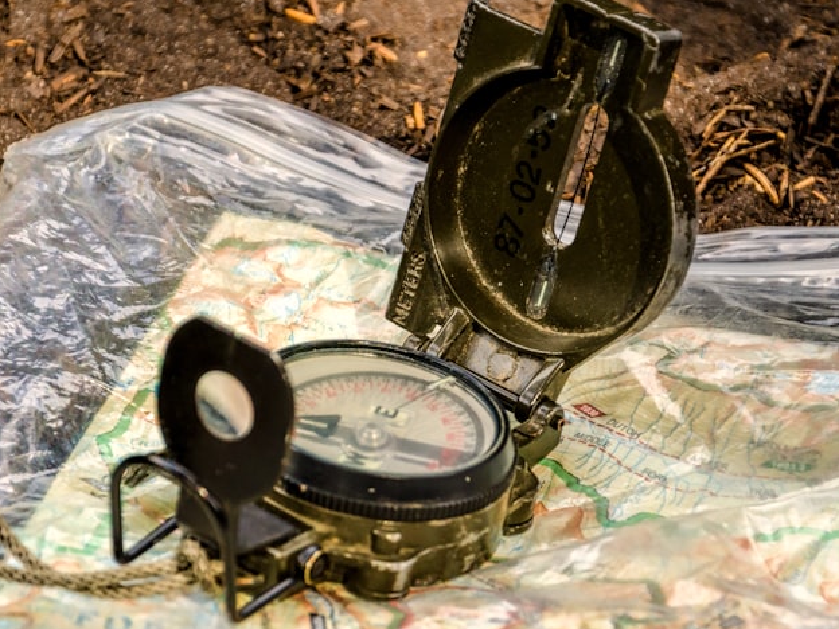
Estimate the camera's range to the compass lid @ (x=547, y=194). 16.6 inches
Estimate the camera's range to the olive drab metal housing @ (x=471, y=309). 17.3 inches
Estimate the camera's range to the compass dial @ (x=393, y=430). 15.9 inches
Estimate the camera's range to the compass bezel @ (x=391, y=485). 15.1 inches
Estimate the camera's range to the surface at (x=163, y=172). 20.2 inches
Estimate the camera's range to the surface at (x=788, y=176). 22.4 inches
